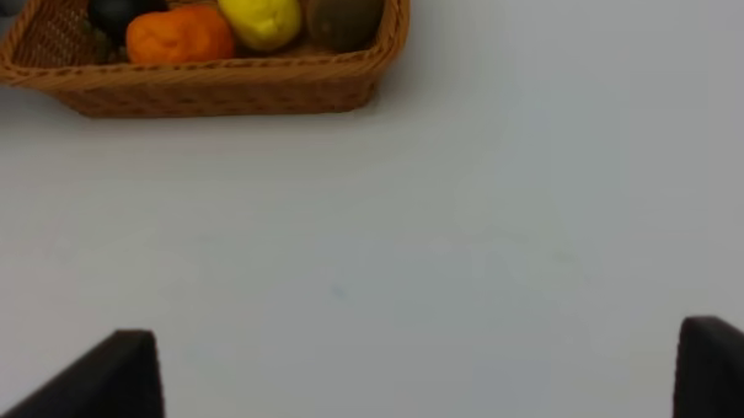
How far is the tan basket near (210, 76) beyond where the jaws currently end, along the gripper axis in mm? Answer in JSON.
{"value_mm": 377}
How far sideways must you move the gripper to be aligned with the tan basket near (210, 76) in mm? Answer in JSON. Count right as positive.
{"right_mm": -122}
